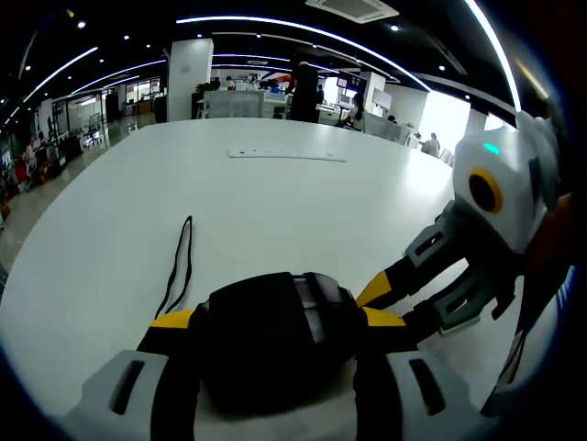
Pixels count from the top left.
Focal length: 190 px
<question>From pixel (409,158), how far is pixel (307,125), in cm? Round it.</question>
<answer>Estimated: 55cm.</answer>
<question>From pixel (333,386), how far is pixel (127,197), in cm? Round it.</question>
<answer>Estimated: 36cm.</answer>
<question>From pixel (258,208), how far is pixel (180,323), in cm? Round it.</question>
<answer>Estimated: 19cm.</answer>
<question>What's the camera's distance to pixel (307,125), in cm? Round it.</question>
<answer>Looks like 88cm.</answer>
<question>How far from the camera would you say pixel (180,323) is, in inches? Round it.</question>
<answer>It's roughly 3in from the lens.</answer>
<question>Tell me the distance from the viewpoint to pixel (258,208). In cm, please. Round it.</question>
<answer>25cm, roughly.</answer>
